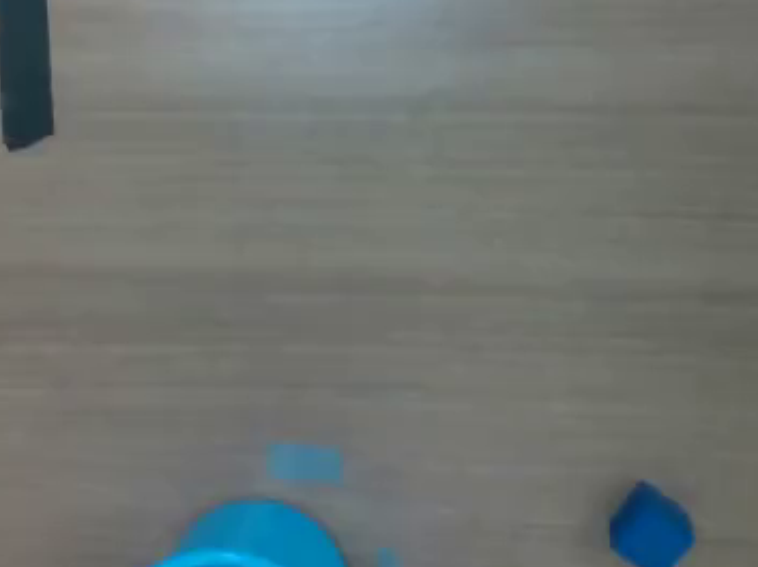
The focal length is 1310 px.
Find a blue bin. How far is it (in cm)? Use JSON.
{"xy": [260, 546], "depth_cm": 54.2}
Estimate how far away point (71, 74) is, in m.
0.576
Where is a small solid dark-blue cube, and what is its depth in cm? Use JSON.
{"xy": [651, 529], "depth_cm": 55.6}
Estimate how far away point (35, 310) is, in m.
0.596
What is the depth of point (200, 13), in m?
0.566
